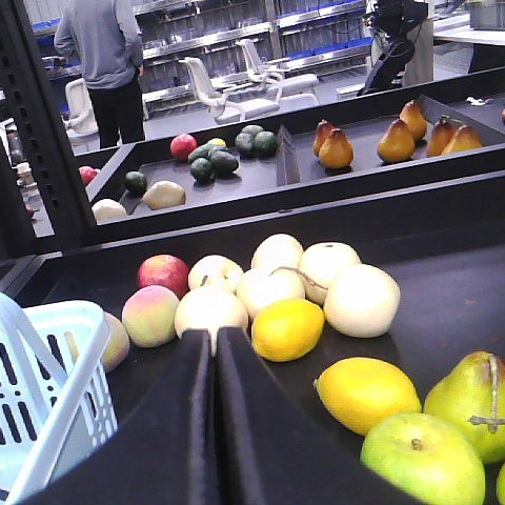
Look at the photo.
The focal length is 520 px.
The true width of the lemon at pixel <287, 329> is 8 centimeters.
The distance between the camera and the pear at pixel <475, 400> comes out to 38 centimeters.
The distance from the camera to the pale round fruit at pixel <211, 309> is 59 centimeters.
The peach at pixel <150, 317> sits 64 centimeters from the camera.
